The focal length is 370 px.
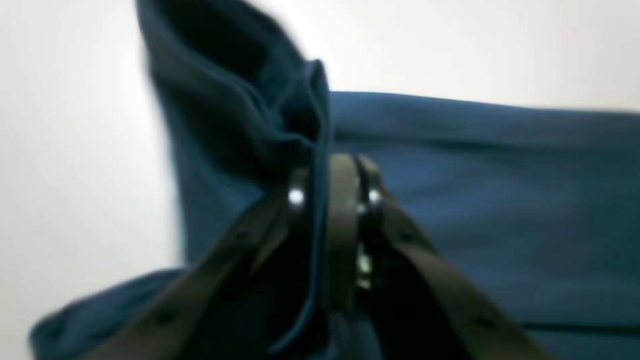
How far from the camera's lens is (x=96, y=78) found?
19.9 centimetres

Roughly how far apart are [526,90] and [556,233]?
81mm

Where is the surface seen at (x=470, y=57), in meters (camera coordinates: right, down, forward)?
(0.085, -0.069, 0.209)

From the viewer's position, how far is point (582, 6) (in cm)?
22.3

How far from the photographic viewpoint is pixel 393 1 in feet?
0.711

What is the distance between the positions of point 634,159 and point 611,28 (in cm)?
9.0

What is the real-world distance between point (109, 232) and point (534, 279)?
20.2cm

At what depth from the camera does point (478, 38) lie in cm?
21.2

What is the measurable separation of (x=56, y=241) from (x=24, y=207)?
0.024m

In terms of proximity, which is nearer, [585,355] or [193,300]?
[193,300]

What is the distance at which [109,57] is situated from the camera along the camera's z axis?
0.662ft

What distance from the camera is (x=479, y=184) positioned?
0.175 m

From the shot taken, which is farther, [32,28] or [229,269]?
[32,28]

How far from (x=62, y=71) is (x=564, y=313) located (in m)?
0.277

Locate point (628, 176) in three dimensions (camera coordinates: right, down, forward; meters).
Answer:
(0.155, -0.002, 0.181)

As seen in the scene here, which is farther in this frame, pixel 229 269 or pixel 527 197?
pixel 527 197

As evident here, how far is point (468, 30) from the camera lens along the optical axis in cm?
21.3

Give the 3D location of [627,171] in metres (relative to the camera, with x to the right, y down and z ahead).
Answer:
(0.155, -0.004, 0.181)

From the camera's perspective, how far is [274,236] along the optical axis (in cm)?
8.8

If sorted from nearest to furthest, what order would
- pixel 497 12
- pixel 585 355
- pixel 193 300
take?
1. pixel 193 300
2. pixel 585 355
3. pixel 497 12

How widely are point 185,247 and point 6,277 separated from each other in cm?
8.6

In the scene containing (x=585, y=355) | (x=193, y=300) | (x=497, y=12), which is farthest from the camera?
(x=497, y=12)

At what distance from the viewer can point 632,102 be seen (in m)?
0.205
